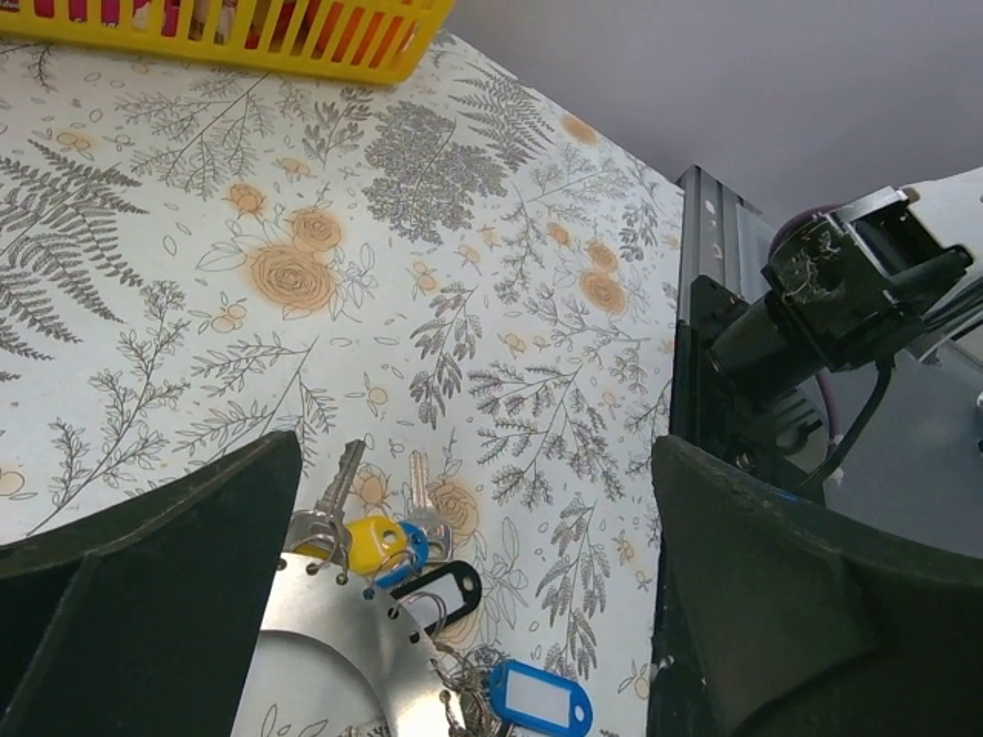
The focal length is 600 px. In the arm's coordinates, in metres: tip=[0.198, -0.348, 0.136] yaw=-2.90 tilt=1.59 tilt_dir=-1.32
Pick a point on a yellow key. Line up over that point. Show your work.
Yellow key: pixel (380, 541)
Going straight down, the gripper lands at: (348, 588)
Offset right in the picture ~ 0.011 m
Offset up in the picture ~ 0.023 m
Picture right, in the arm's axes = (cos(yaw), sin(yaw)) = (cos(-2.90), sin(-2.90)) = (-0.971, -0.239)
Picture up, in the arm's axes = (-sin(yaw), cos(yaw)) = (0.239, -0.971)
Move = offset right * picture right + offset up * picture up = 0.011 * (-0.971, -0.239) + 0.023 * (0.239, -0.971) = (-0.005, -0.025) m
Goal = tip + move = (0.198, -0.348) + (-0.005, -0.025) = (0.193, -0.373) m
Length of the move = sqrt((-0.005)**2 + (-0.025)**2) = 0.025 m
Lined up before the move (within 0.02 m)? 0.025 >= 0.02, so no
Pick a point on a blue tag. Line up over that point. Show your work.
Blue tag: pixel (533, 699)
Going straight down, the gripper lands at: (348, 588)
Offset right in the picture ~ 0.083 m
Offset up in the picture ~ -0.026 m
Picture right, in the arm's axes = (cos(yaw), sin(yaw)) = (cos(-2.90), sin(-2.90)) = (-0.971, -0.239)
Picture up, in the arm's axes = (-sin(yaw), cos(yaw)) = (0.239, -0.971)
Move = offset right * picture right + offset up * picture up = 0.083 * (-0.971, -0.239) + (-0.026) * (0.239, -0.971) = (-0.087, 0.005) m
Goal = tip + move = (0.198, -0.348) + (-0.087, 0.005) = (0.111, -0.343) m
Length of the move = sqrt((-0.087)**2 + 0.005**2) = 0.087 m
Lined up before the move (within 0.02 m)? 0.087 >= 0.02, so no
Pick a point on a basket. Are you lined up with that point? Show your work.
Basket: pixel (340, 39)
Going straight down, the gripper lands at: (348, 588)
Offset right in the picture ~ -0.071 m
Offset up in the picture ~ 0.326 m
Picture right, in the arm's axes = (cos(yaw), sin(yaw)) = (cos(-2.90), sin(-2.90)) = (-0.971, -0.239)
Picture up, in the arm's axes = (-sin(yaw), cos(yaw)) = (0.239, -0.971)
Move = offset right * picture right + offset up * picture up = -0.071 * (-0.971, -0.239) + 0.326 * (0.239, -0.971) = (0.147, -0.300) m
Goal = tip + move = (0.198, -0.348) + (0.147, -0.300) = (0.345, -0.648) m
Length of the move = sqrt(0.147**2 + (-0.300)**2) = 0.334 m
Lined up (within 0.02 m)? 0.334 >= 0.02, so no
